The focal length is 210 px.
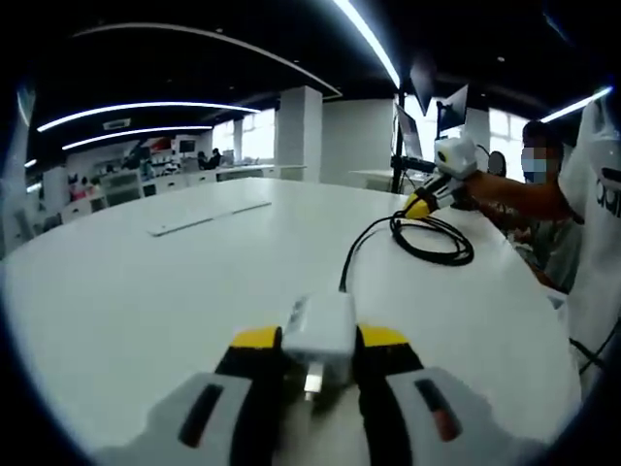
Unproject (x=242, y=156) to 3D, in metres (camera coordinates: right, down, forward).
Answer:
(-2.325, -2.388, 5.912)

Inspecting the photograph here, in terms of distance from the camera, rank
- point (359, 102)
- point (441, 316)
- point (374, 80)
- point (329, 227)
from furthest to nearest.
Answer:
point (359, 102), point (374, 80), point (329, 227), point (441, 316)

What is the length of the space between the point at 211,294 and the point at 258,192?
1.780 ft

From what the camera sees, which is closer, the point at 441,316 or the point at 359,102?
the point at 441,316

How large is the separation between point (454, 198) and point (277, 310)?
0.340m

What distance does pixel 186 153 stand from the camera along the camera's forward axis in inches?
176.94

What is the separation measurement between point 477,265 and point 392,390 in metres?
0.266

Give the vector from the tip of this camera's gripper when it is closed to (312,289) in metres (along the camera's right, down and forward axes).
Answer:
(0.001, 0.003, 0.058)

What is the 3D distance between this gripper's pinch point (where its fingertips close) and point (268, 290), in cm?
6.6

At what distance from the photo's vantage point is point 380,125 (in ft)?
13.937

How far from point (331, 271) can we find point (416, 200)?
0.238 metres

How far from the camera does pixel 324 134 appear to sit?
5028 mm

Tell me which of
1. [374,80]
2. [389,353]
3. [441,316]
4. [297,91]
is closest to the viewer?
[389,353]

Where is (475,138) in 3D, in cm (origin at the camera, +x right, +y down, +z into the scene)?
(357.5, -207.5, 311.4)

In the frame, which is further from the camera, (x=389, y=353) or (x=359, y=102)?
(x=359, y=102)

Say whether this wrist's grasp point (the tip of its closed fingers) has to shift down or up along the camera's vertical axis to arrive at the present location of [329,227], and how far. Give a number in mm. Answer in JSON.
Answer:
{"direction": "up", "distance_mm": 57}

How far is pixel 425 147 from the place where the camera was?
3751 mm

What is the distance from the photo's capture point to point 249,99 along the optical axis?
14.659 feet

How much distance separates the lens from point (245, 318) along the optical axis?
0.463ft

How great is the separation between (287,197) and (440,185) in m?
0.407

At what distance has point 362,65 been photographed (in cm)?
286.3

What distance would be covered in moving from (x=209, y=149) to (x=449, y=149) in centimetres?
753.2

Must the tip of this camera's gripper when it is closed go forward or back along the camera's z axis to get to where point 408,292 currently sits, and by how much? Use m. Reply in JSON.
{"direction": "forward", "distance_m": 0.052}

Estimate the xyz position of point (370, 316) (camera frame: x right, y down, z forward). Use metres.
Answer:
(0.044, 0.067, 0.149)

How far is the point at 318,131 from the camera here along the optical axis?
15.001 feet

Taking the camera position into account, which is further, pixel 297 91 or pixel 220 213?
pixel 297 91

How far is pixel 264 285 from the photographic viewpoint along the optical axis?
0.184 meters
